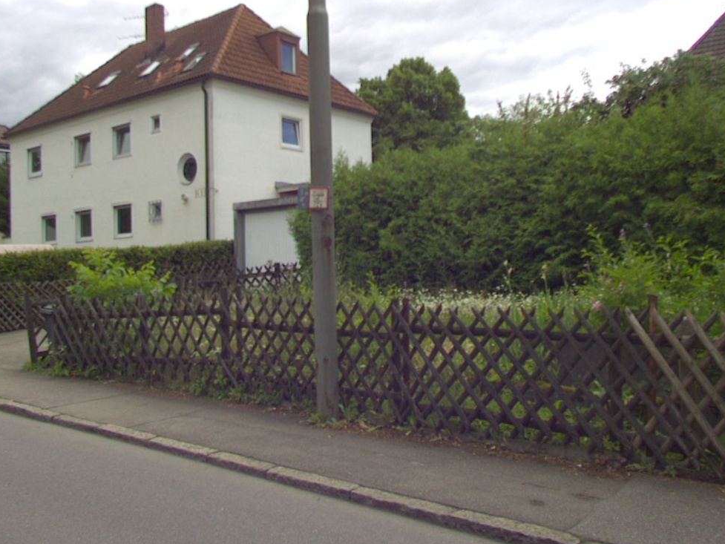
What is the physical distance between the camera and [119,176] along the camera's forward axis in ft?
85.4

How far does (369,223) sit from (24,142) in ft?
79.1

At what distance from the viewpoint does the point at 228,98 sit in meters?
23.5

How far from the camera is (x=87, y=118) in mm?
27158

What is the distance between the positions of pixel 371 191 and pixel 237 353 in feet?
15.3

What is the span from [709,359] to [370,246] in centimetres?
689

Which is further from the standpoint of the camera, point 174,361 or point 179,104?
point 179,104

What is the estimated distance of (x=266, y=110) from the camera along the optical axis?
24917 millimetres

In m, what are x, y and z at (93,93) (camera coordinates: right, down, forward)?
(-10.96, -7.06, 29.20)

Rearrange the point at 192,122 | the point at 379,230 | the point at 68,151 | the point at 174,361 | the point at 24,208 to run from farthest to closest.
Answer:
the point at 24,208 → the point at 68,151 → the point at 192,122 → the point at 379,230 → the point at 174,361

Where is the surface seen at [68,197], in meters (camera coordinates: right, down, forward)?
(-11.49, -2.85, 28.14)

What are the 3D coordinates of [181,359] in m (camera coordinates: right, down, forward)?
(-2.03, 0.95, 8.19)

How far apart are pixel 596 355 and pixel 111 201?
23.8m

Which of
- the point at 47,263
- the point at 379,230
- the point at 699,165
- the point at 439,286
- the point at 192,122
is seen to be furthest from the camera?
the point at 192,122

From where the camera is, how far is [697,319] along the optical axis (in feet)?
16.4

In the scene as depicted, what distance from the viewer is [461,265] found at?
414 inches

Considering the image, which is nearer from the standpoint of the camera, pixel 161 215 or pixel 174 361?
pixel 174 361

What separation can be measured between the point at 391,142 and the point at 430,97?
3910cm

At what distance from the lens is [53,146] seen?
28736 millimetres

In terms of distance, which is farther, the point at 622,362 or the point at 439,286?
the point at 439,286

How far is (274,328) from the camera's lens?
24.1 ft

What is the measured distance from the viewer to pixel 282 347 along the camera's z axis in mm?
7259

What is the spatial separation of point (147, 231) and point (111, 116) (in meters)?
4.70
